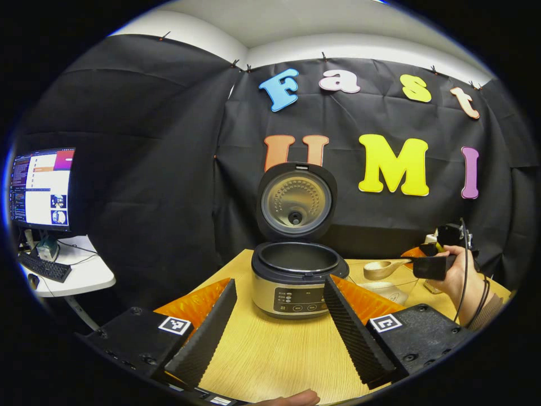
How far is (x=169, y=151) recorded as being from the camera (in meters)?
0.733

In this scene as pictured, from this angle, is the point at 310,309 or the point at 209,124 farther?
the point at 209,124

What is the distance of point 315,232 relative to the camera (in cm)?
48.0

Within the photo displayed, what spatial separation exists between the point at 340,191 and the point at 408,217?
34.5 centimetres

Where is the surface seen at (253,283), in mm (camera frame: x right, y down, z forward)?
(-36, 186, 331)

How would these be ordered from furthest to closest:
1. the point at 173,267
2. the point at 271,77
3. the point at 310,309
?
the point at 271,77 → the point at 173,267 → the point at 310,309

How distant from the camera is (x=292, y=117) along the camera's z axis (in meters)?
0.824

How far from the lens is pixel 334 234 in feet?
2.432

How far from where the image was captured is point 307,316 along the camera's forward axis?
0.290 metres

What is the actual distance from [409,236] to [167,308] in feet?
2.861

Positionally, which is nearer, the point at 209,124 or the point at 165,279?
the point at 165,279

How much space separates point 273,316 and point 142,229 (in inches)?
27.75

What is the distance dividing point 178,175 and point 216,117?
44.6 centimetres

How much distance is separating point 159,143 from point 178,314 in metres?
0.869

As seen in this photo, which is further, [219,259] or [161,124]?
[219,259]

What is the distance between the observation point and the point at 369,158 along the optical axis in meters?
0.663

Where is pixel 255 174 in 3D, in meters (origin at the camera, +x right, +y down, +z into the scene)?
(-0.073, -0.157, 0.855)

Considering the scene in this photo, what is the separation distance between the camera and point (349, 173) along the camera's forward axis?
710 mm

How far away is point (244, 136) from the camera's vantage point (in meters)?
0.894

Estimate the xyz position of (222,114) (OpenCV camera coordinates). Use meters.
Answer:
(-0.299, -0.605, 0.926)

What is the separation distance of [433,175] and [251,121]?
0.972 metres

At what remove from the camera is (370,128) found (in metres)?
0.648

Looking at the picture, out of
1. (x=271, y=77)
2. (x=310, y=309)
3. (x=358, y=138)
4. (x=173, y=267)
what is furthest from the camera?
(x=271, y=77)
